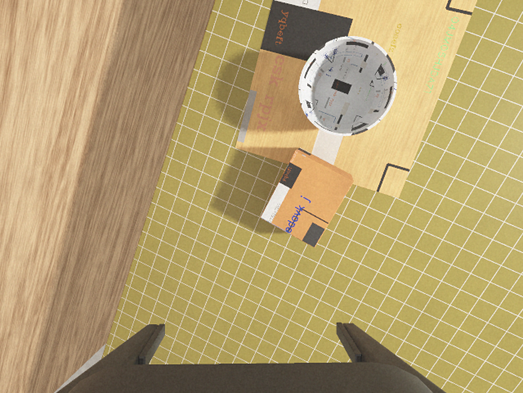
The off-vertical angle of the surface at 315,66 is 7 degrees.
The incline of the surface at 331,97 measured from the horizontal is 0 degrees.
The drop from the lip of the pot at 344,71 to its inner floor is 0.085 m.
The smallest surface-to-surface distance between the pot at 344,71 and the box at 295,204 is 0.039 m.
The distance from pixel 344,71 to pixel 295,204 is 0.192 m.
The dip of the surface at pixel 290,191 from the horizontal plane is 0 degrees.
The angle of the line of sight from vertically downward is 17 degrees.
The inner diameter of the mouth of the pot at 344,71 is 0.102 m.
